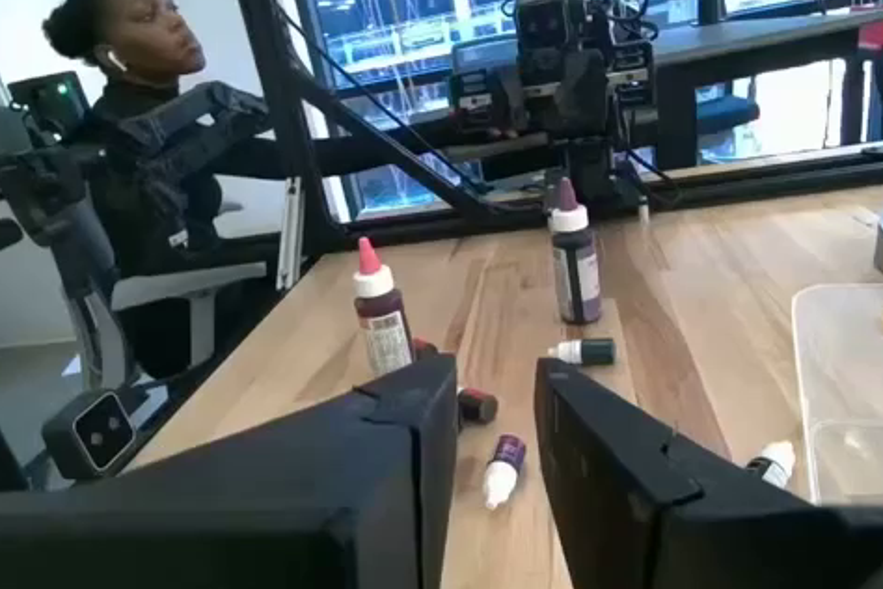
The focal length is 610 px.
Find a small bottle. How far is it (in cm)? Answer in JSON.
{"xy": [379, 295], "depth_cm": 42.3}
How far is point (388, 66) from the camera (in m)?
3.464
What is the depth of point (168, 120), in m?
0.861
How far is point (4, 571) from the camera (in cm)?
3.6
